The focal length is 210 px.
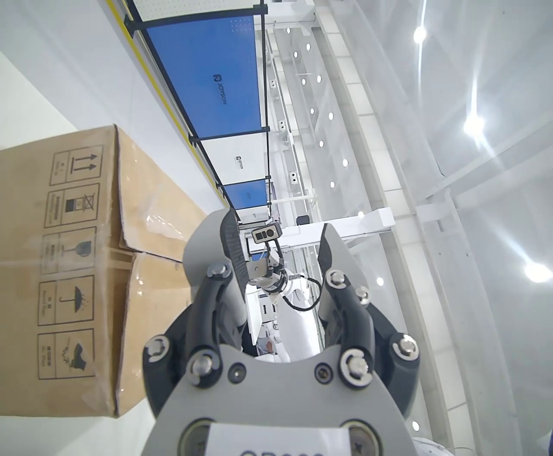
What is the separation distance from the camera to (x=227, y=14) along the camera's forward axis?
1646mm

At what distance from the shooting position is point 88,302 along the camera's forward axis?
14.5 centimetres

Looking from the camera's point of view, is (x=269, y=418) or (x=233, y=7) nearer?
(x=269, y=418)

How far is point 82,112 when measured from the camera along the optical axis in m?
1.031

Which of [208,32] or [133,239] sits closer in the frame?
[133,239]

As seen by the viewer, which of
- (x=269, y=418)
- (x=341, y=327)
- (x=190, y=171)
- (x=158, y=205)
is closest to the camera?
(x=269, y=418)

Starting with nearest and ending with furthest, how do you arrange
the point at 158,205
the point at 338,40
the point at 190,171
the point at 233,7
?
1. the point at 158,205
2. the point at 233,7
3. the point at 190,171
4. the point at 338,40

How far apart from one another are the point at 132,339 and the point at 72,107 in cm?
143.4

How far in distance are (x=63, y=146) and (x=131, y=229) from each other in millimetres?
106

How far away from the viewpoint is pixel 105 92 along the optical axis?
123.9cm

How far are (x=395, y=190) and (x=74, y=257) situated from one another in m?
6.379

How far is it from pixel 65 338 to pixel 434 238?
20.706ft

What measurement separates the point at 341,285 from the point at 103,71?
1.940 meters

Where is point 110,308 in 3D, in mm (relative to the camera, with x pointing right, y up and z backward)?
(-129, -61, -148)

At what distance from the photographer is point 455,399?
434.9 cm

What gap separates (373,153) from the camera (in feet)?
18.702

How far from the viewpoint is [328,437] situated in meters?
0.044

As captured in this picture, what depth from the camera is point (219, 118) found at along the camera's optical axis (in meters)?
2.734

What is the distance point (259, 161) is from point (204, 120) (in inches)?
51.39

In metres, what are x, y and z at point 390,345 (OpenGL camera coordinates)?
(0.037, -0.040, -0.069)

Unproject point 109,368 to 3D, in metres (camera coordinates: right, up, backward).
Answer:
(-0.123, -0.099, -0.136)

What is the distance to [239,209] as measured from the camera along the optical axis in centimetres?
572.3
